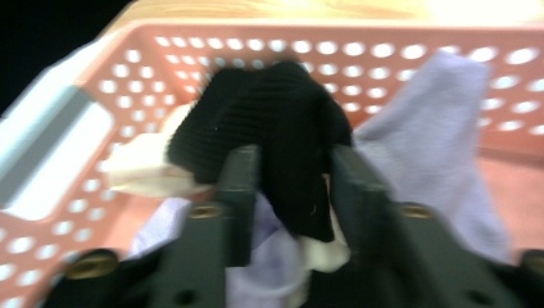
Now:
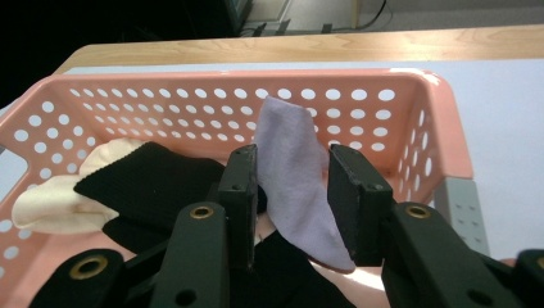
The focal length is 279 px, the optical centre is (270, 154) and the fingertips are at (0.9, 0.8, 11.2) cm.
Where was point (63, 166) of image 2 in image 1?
[143, 125]
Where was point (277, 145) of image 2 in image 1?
[431, 116]
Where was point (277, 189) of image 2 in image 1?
[420, 172]
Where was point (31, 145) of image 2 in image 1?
[116, 99]
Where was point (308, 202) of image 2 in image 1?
[460, 189]
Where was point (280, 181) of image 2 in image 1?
[430, 162]
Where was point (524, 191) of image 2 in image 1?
out of view
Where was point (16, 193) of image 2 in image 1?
[101, 150]
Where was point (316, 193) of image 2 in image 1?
[466, 179]
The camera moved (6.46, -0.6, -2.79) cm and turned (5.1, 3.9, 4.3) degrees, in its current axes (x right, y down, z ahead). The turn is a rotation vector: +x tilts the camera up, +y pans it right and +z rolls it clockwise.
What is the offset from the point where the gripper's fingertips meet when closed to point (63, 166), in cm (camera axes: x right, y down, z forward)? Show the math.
Same point in image 1: (143, 125)
Lens distortion: small
With the camera's turn undone = (143, 125) rotated by (-5.1, -3.9, -4.3) degrees = (119, 160)
Parallax in x = 119 − 63 = 56 px
Pixels from centre = 119 − 270 = -151 px
Depth = (focal length × move right − pixels from centre × move ahead) / parallax = (279 × 6.46 − (-151) × (-2.79)) / 56 = (1802.34 − 421.29) / 56 = 1381.05 / 56 = 24.7 cm
Right of the camera ≈ -18.6 cm
Down from the camera ≈ 1.0 cm
Offset = (right, down, depth) − fingertips = (-18.6, 1.0, 24.7) − (0.9, 0.8, 11.2) = (-19.5, 0.2, 13.5) cm
Between the fingers? no
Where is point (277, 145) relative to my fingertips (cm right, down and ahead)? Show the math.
Same point in image 1: (431, 116)
Lens distortion: small
With the camera's turn undone = (431, 116) rotated by (-5.1, -3.9, -4.3) degrees = (403, 131)
Parallax in x = 403 − 277 = 126 px
Pixels from centre = 403 − 270 = 133 px
Depth = (focal length × move right − pixels from centre × move ahead) / parallax = (279 × 6.46 − 133 × (-2.79)) / 126 = (1802.34 − (-371.07)) / 126 = 2173.41 / 126 = 17.2 cm
Right of the camera = (x − centre x) × depth / focal length = (277 − 270) × 17.2 / 279 = 0.4 cm
Down from the camera = (y − centre y) × depth / focal length = (145 − 154) × 17.2 / 279 = -0.6 cm
Offset = (right, down, depth) − fingertips = (0.4, -0.6, 17.2) − (0.9, 0.8, 11.2) = (-0.5, -1.4, 6.0) cm
Between the fingers? no
